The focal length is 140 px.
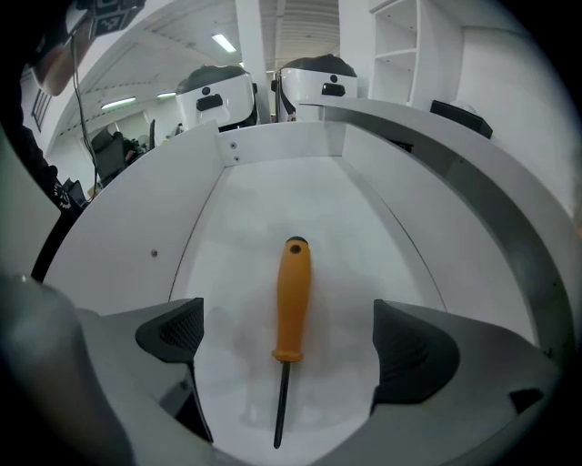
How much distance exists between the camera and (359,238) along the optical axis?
14.5 cm

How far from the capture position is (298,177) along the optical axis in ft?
0.768

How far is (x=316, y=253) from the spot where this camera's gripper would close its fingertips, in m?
0.056

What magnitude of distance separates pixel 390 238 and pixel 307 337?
0.140 meters

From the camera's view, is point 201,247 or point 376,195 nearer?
point 201,247

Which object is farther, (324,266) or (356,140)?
(356,140)

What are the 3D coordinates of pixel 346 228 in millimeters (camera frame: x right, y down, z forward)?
(67, -5, 156)

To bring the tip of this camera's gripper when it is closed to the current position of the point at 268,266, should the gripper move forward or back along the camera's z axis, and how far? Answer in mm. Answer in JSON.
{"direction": "forward", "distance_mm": 25}

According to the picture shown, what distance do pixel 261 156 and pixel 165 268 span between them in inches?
10.99

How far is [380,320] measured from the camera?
65 mm

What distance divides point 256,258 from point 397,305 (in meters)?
0.122

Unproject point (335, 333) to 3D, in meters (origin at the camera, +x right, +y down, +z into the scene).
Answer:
(0.035, 0.078, 0.090)

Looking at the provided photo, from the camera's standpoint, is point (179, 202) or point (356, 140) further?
point (356, 140)

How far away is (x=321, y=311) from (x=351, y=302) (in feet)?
0.089

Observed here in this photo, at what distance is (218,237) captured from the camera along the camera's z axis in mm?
159

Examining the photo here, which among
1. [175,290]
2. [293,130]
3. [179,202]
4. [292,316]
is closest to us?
[292,316]

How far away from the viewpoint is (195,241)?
157 millimetres

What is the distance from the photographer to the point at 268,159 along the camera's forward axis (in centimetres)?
29.2

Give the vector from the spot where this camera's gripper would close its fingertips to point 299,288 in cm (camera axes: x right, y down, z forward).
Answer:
(1.4, -1.1, -0.8)

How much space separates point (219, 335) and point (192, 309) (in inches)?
2.04

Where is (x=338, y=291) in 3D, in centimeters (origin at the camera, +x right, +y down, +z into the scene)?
(4.3, 5.1, 11.1)

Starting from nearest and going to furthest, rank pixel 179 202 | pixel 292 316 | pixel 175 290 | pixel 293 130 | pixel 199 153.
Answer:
pixel 292 316 < pixel 175 290 < pixel 179 202 < pixel 199 153 < pixel 293 130

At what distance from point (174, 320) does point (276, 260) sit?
0.325 feet

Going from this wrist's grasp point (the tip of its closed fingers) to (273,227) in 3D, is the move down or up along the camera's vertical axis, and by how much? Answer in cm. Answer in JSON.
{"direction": "up", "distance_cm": 6.0}

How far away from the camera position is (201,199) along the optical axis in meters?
0.197

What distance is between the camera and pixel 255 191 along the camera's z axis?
0.707ft

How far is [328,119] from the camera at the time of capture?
0.800 feet
